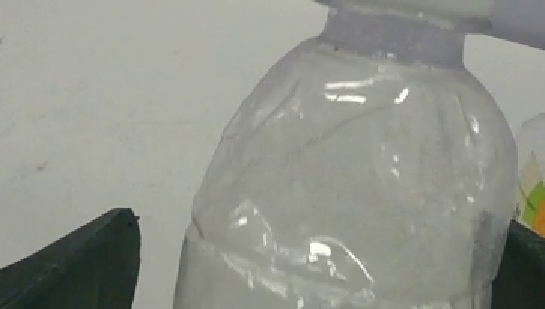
By my estimate, the spot at pixel column 479, row 195 is 4.7 inches from the camera.
The depth of the spot at pixel column 371, row 247 is 4.4 inches.
The direct distance between the spot at pixel column 122, row 35 and the spot at pixel column 371, row 247 works out to 15.2 inches.
Relative to the camera, the spot at pixel column 490, row 26 sits at a depth of 20.5 inches.
Relative to the camera, the spot at pixel column 122, row 35 sits at a depth of 18.3 inches.
Looking through the camera, the spot at pixel column 33, row 211 is about 12.9 inches away.
The spot at pixel column 490, row 47 has a depth from the camera of 19.7 inches.
The camera sees the spot at pixel column 429, row 213 at a depth of 4.5 inches.
